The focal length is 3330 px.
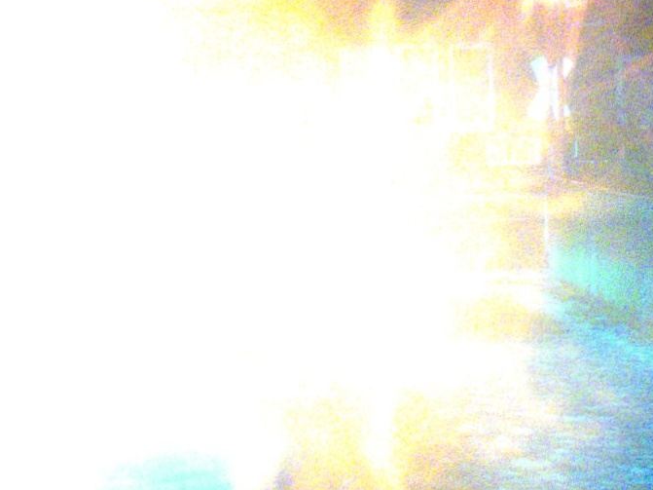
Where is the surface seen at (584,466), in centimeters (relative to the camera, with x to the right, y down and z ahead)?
(109, 93, 1426)

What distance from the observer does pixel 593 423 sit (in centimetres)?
1624

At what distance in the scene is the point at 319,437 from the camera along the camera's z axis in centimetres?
1064

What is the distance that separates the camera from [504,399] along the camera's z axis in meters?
17.3

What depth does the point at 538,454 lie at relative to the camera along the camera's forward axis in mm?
14696

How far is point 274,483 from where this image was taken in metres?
10.5

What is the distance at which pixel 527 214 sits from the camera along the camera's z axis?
3844 cm

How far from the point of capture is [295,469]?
10.7m

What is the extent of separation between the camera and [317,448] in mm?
10641

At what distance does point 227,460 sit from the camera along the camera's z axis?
10593mm
